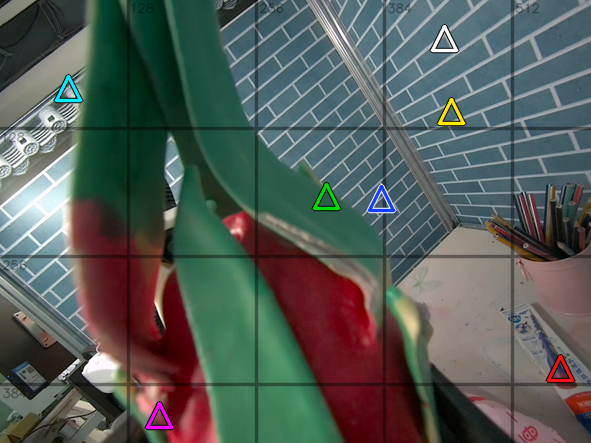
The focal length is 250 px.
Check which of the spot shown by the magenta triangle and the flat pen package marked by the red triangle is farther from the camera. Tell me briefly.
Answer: The flat pen package marked by the red triangle, by depth.
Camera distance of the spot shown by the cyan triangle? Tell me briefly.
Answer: That's 59.8 centimeters.
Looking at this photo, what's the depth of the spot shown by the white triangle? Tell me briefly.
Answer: It's roughly 50.0 centimeters from the lens.
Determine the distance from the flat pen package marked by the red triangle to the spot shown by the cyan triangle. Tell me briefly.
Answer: Around 106.0 centimeters.
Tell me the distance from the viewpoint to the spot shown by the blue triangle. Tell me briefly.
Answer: Roughly 78.8 centimeters.
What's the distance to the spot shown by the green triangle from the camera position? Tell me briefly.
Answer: About 7.4 centimeters.
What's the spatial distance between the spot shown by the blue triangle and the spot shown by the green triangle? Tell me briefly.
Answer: About 76.3 centimeters.
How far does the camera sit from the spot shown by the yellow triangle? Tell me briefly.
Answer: 58.9 centimeters from the camera.
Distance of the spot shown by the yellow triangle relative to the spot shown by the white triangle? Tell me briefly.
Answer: Roughly 14.8 centimeters.
